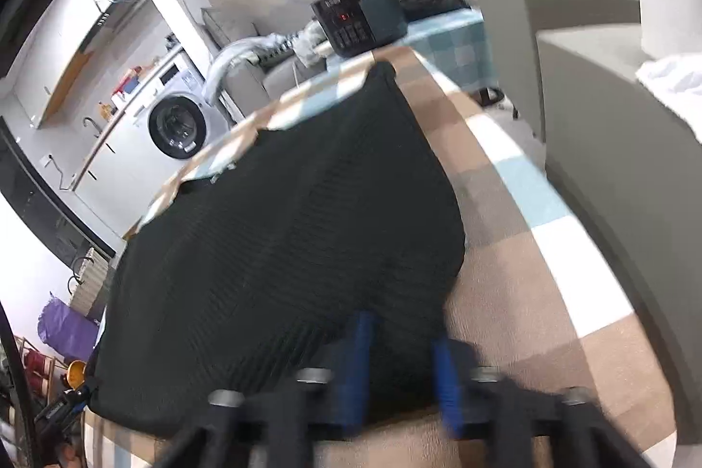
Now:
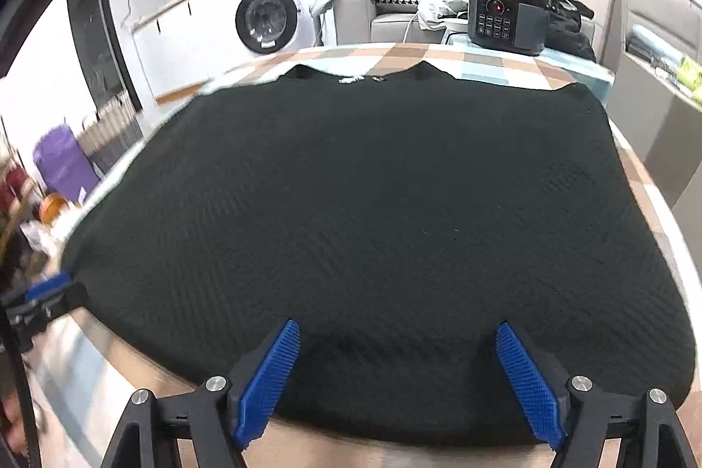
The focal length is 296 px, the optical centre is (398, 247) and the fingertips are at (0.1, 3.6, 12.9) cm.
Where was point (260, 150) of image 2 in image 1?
[168, 273]
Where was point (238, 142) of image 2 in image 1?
[158, 272]
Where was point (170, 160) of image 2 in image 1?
[126, 304]
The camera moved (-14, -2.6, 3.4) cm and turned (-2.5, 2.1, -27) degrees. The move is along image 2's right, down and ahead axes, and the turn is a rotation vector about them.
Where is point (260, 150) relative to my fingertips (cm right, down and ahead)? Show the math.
In image 1: (168, 273)
Lens distortion: too large to triangulate
Depth by eye ≈ 21.3 cm
Right of the camera ≈ -11.2 cm
Down from the camera ≈ -7.9 cm
Offset = (right, down, depth) − fingertips = (-11.2, -7.9, 21.3) − (0.1, 3.6, 12.9) = (-11.3, -11.5, 8.4) cm
Between the fingers? no
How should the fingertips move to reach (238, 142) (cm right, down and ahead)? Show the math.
In image 1: (158, 272)
Lens distortion: too large to triangulate
Depth by eye ≈ 22.3 cm
Right of the camera ≈ -14.3 cm
Down from the camera ≈ -9.4 cm
Offset = (right, down, depth) − fingertips = (-14.3, -9.4, 22.3) − (0.1, 3.6, 12.9) = (-14.4, -13.0, 9.4) cm
Between the fingers? no
